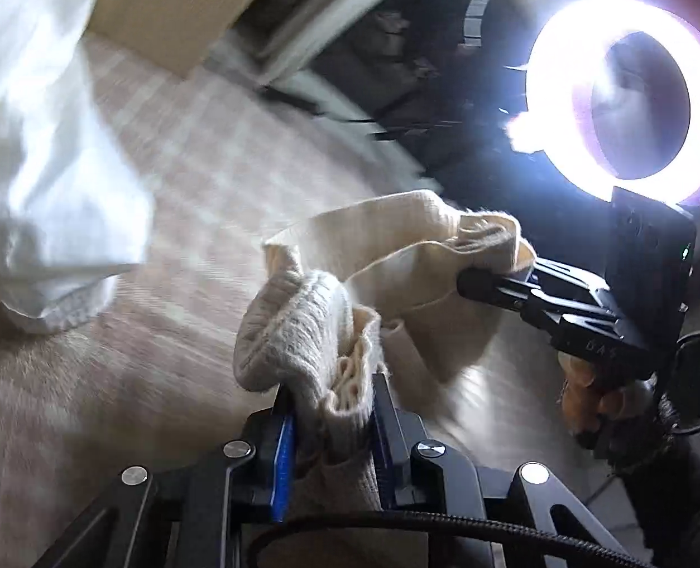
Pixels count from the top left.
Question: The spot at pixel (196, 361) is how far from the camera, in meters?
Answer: 0.174 m

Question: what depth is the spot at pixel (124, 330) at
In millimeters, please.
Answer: 149 mm

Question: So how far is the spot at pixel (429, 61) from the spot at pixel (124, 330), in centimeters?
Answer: 44.1 cm

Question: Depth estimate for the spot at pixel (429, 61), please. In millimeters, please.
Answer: 367 mm

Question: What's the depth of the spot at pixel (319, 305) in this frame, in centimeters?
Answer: 11.5 cm

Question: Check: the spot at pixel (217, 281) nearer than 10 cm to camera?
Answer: No

